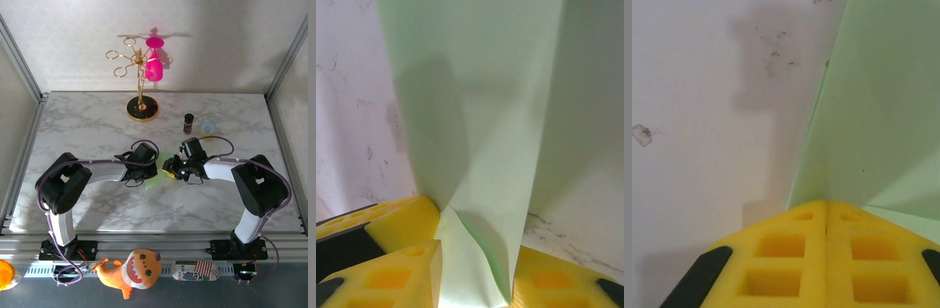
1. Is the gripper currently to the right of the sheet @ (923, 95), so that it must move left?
No
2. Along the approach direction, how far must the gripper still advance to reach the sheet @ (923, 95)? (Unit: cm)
2.4
